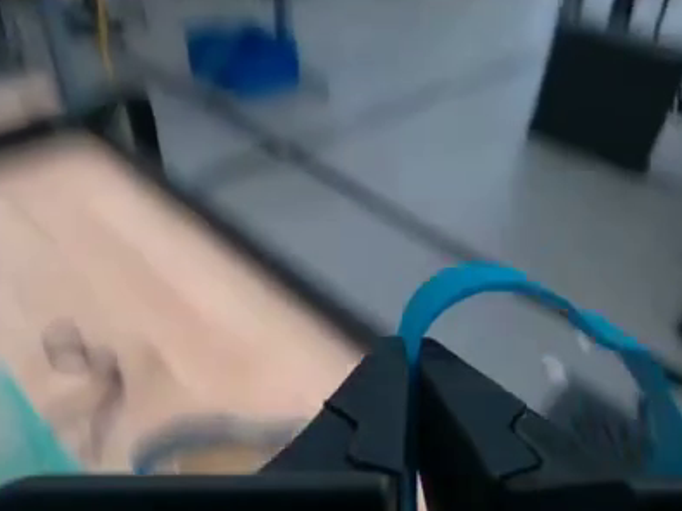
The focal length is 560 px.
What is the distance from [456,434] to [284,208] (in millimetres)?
2030

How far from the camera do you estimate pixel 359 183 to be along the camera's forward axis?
222.8 cm

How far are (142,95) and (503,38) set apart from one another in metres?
3.548

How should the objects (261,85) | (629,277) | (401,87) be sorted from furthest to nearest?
(401,87), (261,85), (629,277)

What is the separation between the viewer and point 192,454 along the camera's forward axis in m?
0.354

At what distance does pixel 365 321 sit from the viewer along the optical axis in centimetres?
43.3

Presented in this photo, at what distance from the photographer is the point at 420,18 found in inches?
158.77

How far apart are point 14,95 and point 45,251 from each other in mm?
325

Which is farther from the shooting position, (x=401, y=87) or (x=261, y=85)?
(x=401, y=87)

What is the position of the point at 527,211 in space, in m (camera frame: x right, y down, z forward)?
(0.712, -0.167, 2.129)

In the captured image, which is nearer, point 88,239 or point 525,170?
point 88,239

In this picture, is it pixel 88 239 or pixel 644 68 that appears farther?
pixel 644 68

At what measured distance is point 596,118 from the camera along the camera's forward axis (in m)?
2.311

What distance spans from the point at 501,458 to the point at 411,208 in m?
2.073

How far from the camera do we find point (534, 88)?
3.067m

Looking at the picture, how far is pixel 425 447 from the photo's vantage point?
0.088 m

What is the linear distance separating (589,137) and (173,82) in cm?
207.4

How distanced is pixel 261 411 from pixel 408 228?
1.667 metres

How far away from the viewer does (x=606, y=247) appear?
6.431 feet

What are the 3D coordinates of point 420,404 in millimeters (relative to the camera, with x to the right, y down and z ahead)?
(13, 24, 89)

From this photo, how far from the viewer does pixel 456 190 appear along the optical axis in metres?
2.222

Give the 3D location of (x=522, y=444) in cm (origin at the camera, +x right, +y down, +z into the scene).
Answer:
(2.1, 2.2, 6.4)

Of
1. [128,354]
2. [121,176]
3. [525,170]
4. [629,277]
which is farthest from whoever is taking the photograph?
[525,170]
